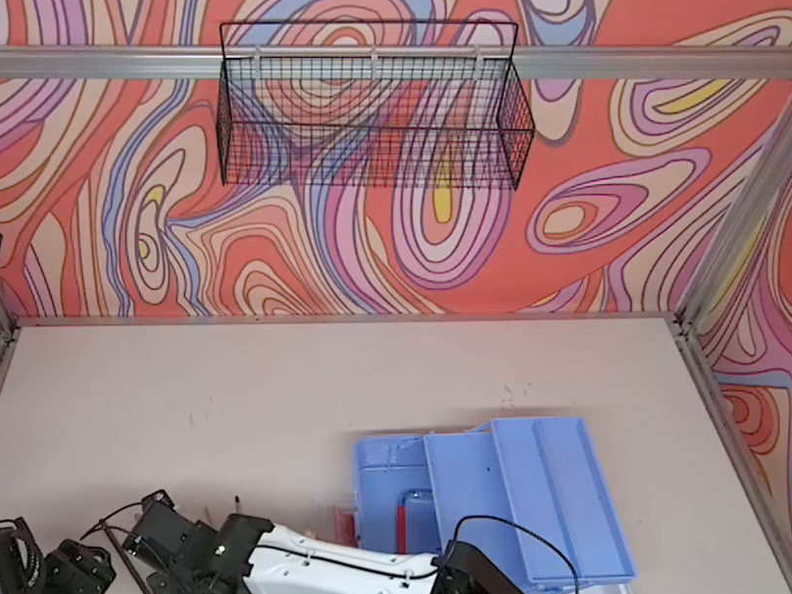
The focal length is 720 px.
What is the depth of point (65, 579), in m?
0.71
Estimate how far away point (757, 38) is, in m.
0.93
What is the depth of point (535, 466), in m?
0.91
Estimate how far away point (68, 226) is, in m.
1.13
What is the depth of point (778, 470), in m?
1.05
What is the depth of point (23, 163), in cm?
105.1
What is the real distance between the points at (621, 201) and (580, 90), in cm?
20.9
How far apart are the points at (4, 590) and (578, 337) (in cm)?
102.8
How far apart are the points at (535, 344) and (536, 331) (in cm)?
2.7
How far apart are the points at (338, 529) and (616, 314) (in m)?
0.71
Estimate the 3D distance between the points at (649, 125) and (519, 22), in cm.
26.3
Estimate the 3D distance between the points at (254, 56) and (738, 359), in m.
0.88
